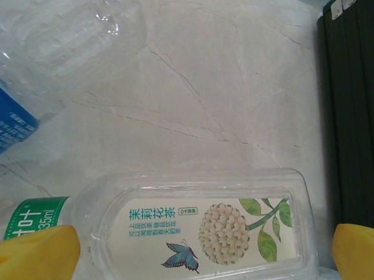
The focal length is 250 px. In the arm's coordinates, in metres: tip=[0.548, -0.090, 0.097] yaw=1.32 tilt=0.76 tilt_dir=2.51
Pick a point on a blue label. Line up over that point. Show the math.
Blue label: at (13, 122)
Spot straight below the gripper: (197, 236)
Offset right in the picture ~ -0.075 m
Offset up in the picture ~ 0.047 m
Picture right, in the arm's axes = (cos(yaw), sin(yaw)) = (cos(1.32), sin(1.32)) = (0.248, 0.969)
Picture up, in the arm's axes = (-sin(yaw), cos(yaw)) = (-0.969, 0.248)
Move = offset right * picture right + offset up * picture up = -0.075 * (0.248, 0.969) + 0.047 * (-0.969, 0.248) = (-0.064, -0.061) m
Goal = tip + move = (0.548, -0.090) + (-0.064, -0.061) = (0.484, -0.151) m
Distance to move = sqrt((-0.064)**2 + (-0.061)**2) = 0.088 m
Lined up to begin with (within 0.02 m)? 0.088 >= 0.02, so no
